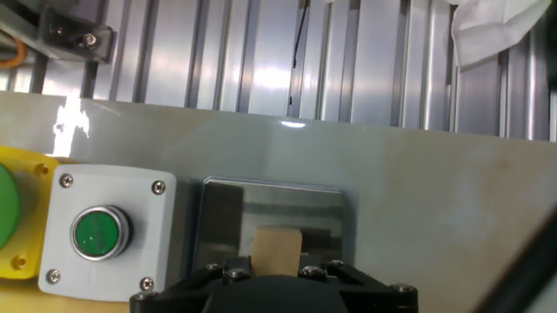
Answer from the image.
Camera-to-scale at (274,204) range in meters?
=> 0.281 metres
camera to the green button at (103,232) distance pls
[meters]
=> 0.207 metres
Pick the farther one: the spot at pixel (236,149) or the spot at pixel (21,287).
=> The spot at pixel (236,149)
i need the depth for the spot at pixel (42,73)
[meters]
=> 0.306 metres
